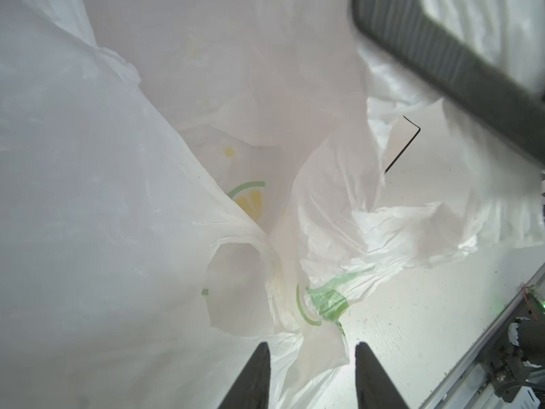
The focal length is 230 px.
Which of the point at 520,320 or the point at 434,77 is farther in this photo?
the point at 520,320

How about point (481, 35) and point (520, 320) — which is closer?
point (481, 35)

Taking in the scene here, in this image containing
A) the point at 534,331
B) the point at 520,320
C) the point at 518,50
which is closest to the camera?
the point at 518,50

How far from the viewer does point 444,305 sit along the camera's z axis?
31.3 cm

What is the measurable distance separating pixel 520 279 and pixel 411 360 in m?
0.303

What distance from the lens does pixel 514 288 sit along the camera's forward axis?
0.354m

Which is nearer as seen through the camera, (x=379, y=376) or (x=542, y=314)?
(x=379, y=376)

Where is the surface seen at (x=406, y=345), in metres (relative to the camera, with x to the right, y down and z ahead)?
(0.183, 0.180, 0.281)

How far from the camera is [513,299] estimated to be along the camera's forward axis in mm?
345

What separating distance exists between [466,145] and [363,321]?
0.282 metres

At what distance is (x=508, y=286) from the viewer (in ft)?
1.157

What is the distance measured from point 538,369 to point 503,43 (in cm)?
51.7

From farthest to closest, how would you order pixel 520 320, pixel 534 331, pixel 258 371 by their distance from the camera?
pixel 520 320
pixel 534 331
pixel 258 371

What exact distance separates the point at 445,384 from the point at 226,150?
42.3cm

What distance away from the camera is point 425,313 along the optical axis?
30.4cm

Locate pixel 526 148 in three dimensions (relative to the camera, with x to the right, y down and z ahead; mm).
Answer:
(65, -14, 51)

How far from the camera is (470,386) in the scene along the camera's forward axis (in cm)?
27.6

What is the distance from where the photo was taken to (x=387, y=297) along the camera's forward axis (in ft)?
0.987

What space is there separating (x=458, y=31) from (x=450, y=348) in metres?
0.400

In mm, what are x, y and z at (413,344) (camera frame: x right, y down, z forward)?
(195, 181, 283)

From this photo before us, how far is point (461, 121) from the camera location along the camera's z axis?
0.058 m

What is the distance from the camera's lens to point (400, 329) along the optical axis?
288 millimetres

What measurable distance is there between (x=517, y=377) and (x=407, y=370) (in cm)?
19.0
